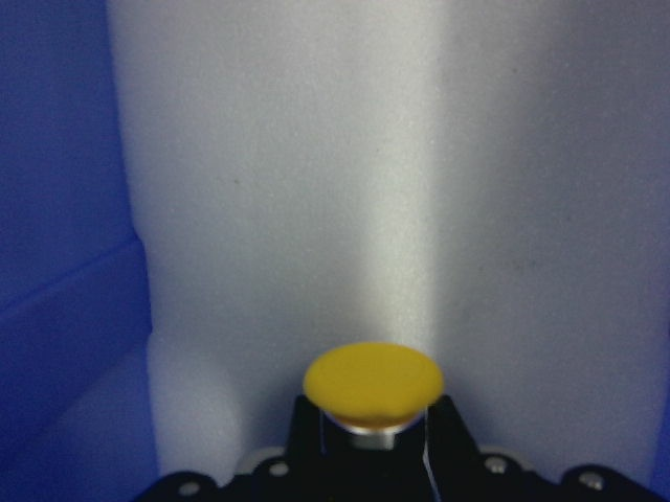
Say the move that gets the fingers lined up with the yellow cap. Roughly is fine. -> left 0 centimetres; up 2 centimetres
